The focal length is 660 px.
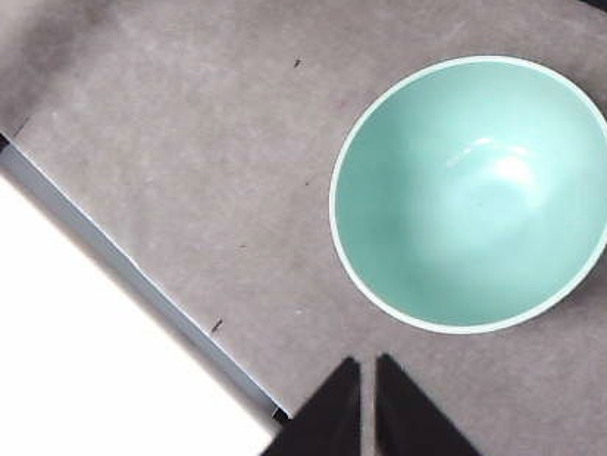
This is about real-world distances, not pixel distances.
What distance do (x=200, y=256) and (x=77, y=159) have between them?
0.12 meters

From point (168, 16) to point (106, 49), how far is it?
0.166 feet

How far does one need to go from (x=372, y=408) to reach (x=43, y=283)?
22.9cm

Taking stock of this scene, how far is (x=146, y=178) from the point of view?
1.366 feet

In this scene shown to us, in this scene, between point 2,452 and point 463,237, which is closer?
point 463,237

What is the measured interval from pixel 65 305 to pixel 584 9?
336 mm

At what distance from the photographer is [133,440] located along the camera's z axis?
0.37 meters

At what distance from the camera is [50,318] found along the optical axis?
1.368ft

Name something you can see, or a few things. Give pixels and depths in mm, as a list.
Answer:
- bowl (478, 194): 310 mm

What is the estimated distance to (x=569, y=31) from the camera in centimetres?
32.1

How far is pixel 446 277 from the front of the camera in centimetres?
29.8

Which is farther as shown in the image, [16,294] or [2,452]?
[16,294]

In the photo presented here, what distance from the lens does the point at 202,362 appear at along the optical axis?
0.36m

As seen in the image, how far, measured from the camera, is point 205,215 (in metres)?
0.39

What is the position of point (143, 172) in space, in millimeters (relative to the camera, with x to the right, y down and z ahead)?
(-98, -34, 418)

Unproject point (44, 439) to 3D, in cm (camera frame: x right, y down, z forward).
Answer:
(-14.5, 11.9, 39.3)

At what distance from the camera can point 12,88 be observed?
1.621ft

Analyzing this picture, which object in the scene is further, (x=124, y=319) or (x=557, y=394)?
(x=124, y=319)
